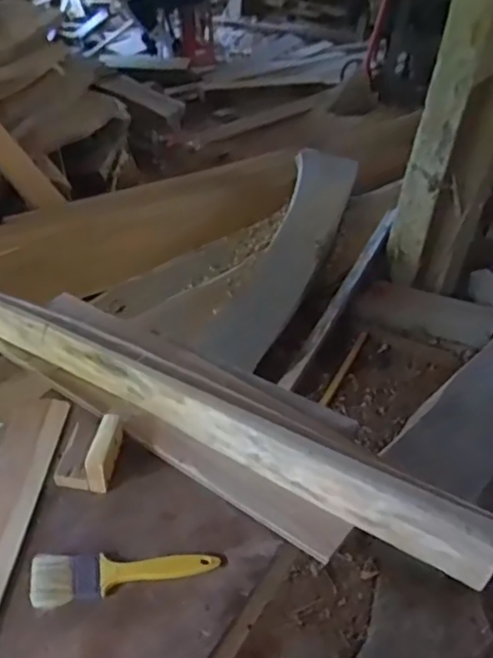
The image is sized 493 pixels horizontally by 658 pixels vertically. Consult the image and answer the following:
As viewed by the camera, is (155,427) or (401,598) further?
(401,598)

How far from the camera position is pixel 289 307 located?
79.82 inches

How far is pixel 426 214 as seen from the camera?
7.077ft

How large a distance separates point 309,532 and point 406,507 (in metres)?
0.100

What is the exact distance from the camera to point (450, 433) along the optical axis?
173.9 centimetres

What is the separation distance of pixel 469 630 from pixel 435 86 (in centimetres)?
157.7

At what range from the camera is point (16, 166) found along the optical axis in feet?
7.599

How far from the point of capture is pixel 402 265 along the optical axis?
7.387 feet

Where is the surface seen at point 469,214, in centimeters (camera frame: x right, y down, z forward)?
(71.5, -35.6, 207.9)

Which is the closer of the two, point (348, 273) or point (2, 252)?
point (2, 252)

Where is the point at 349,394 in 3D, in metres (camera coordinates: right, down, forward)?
(0.308, 0.204, 1.846)

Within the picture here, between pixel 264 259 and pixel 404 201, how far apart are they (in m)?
0.528

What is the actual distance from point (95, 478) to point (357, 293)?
5.154 ft

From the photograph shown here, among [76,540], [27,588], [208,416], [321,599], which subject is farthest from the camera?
[321,599]

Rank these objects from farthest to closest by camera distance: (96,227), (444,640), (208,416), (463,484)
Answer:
1. (96,227)
2. (463,484)
3. (444,640)
4. (208,416)

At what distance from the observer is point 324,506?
2.030ft

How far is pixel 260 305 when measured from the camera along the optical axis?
2039mm

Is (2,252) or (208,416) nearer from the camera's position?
(208,416)

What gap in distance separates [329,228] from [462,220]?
438 mm

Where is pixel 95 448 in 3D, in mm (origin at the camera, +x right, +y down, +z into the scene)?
(-160, 127, 625)

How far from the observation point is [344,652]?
48.27 inches

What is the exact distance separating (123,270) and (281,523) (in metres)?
1.754

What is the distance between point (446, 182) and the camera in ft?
6.871
